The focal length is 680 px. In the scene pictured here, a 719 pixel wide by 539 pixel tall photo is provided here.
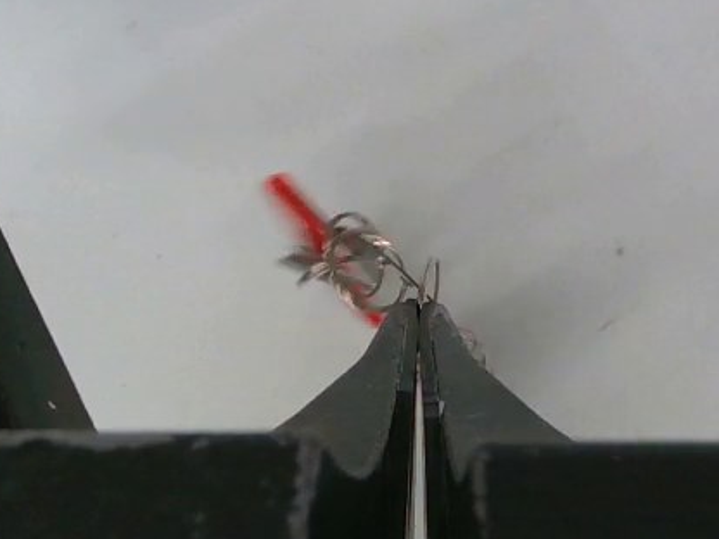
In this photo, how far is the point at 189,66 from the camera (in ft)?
1.105

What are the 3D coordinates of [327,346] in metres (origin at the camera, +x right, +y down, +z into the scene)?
(-0.014, 0.035, 0.311)

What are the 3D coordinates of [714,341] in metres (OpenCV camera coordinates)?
(0.168, 0.034, 0.306)

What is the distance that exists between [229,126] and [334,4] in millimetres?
83

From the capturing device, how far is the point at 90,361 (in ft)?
1.029

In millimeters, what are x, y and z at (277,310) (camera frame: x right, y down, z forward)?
(-37, 18, 314)

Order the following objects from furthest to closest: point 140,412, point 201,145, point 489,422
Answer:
point 201,145
point 140,412
point 489,422

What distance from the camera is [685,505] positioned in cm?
3.1

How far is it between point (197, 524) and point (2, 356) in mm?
324

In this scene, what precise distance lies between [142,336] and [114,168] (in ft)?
0.266

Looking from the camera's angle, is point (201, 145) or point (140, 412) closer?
point (140, 412)

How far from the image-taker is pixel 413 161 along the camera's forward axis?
32.5 centimetres

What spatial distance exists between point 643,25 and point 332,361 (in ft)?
0.769

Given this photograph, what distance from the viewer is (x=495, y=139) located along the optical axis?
326mm

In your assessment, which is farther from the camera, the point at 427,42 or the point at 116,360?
the point at 427,42

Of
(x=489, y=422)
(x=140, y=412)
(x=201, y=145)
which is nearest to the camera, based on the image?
(x=489, y=422)

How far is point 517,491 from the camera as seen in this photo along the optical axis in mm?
33

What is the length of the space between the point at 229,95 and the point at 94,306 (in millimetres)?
117

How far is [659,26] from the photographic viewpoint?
1.098ft

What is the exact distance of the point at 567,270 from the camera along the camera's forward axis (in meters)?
0.314

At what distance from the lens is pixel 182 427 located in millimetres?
307

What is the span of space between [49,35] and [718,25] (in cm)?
34.2

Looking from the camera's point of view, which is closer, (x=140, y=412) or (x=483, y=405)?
(x=483, y=405)
